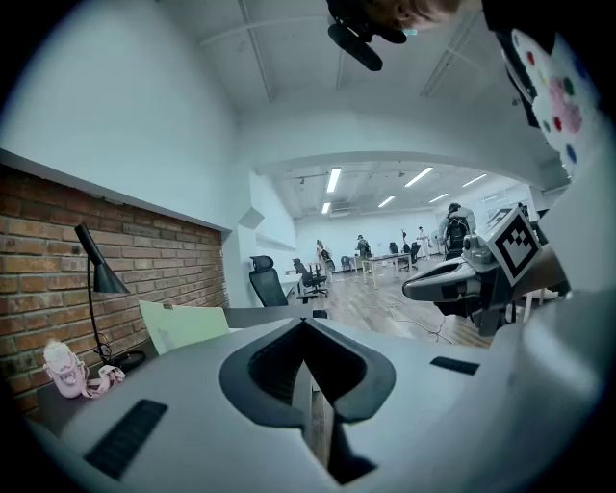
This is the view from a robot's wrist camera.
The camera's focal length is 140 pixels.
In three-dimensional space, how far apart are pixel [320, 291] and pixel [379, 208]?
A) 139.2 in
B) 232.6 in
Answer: A)
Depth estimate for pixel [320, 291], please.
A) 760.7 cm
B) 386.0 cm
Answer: B)
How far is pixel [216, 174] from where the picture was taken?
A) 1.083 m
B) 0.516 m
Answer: A)
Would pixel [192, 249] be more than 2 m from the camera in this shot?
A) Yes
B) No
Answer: B)
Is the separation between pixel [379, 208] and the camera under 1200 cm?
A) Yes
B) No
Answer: A)
